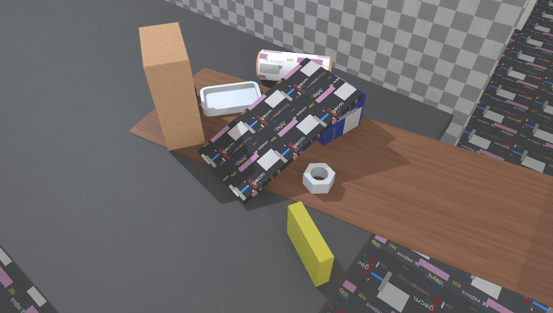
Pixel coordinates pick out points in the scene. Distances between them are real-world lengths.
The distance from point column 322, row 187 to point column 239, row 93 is 25.6 cm.
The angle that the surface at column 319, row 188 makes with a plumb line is 0°.
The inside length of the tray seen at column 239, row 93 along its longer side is 9.2 cm.
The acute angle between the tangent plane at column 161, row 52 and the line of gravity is 90°.
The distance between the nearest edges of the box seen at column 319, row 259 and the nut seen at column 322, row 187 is 5.8 cm.
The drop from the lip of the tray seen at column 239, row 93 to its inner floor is 0.8 cm.
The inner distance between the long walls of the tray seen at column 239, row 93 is 5.6 cm.
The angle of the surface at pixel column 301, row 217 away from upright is 90°.
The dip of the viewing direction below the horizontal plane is 46°.
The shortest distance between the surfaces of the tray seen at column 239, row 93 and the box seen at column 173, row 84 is 0.9 cm.
